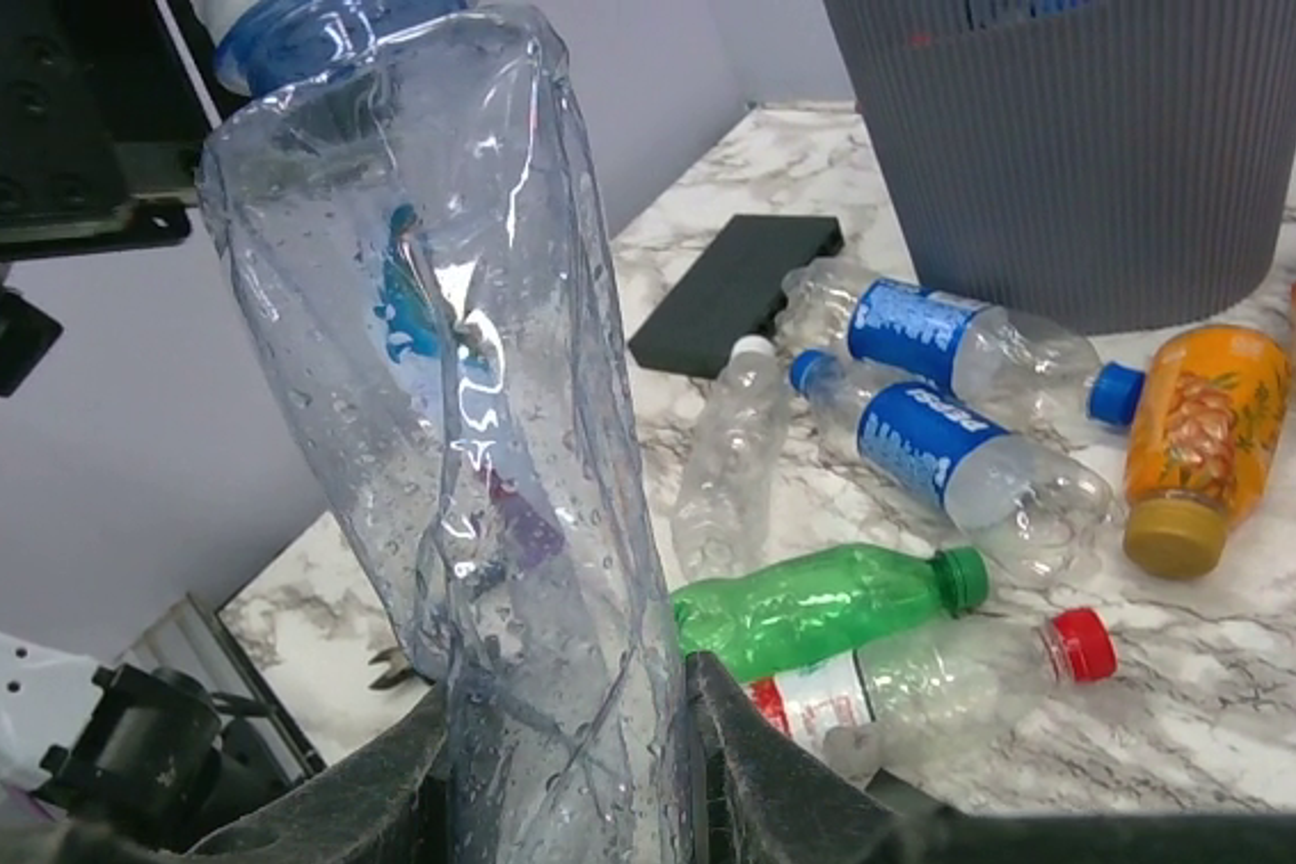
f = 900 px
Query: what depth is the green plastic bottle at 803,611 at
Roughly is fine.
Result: ~44 cm
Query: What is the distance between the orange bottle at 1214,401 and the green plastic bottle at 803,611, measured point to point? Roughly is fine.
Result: ~21 cm
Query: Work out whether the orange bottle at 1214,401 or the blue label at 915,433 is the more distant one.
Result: The blue label
